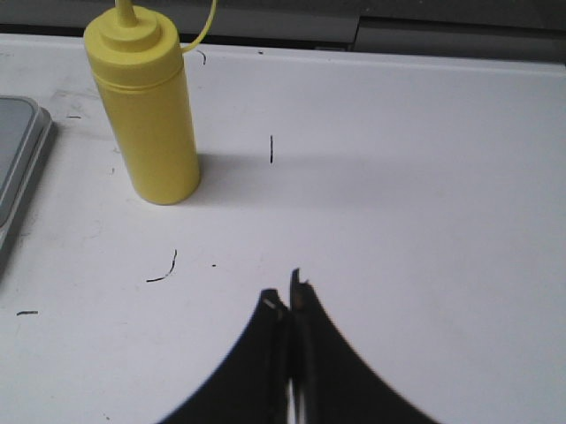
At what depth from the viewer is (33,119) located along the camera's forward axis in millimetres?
403

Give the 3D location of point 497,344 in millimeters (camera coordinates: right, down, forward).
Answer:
(175, 116, 355)

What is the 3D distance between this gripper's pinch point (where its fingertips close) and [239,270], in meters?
0.263

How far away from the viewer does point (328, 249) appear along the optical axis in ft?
1.290

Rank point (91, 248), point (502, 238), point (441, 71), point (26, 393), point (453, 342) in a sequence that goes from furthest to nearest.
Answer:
point (441, 71), point (502, 238), point (91, 248), point (453, 342), point (26, 393)

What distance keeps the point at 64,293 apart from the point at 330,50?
1.328ft

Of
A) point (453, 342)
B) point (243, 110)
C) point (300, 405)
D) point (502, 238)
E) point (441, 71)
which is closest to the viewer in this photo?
point (300, 405)

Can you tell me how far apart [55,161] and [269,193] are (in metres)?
0.208

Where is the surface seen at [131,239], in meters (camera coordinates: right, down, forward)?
(-0.131, 0.033, 0.384)

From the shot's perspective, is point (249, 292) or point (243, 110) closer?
point (249, 292)

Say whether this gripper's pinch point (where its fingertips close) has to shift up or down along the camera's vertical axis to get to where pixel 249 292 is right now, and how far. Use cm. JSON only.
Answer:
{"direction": "down", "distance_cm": 4.4}

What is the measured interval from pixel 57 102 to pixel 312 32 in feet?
0.989

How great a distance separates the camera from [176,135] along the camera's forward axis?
0.337 m

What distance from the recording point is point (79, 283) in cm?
35.9

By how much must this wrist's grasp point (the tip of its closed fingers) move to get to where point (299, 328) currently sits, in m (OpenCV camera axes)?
(0.001, -0.006, -0.027)

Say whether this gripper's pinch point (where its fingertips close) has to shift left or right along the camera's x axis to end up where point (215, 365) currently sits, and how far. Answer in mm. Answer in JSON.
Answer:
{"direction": "left", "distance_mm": 52}

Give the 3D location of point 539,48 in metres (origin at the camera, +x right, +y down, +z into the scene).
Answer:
(0.326, -0.193, 0.551)

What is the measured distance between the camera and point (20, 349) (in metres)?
0.327

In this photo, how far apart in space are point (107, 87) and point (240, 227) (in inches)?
6.60

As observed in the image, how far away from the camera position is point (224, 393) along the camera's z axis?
68mm

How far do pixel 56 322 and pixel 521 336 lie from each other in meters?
0.372

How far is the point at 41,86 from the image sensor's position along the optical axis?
0.476 metres

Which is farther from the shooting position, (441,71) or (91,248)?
(441,71)

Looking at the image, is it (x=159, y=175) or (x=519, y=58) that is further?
(x=519, y=58)

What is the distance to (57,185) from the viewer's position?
1.341ft

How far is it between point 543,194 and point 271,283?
0.294m

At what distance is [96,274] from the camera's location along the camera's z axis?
14.33 inches
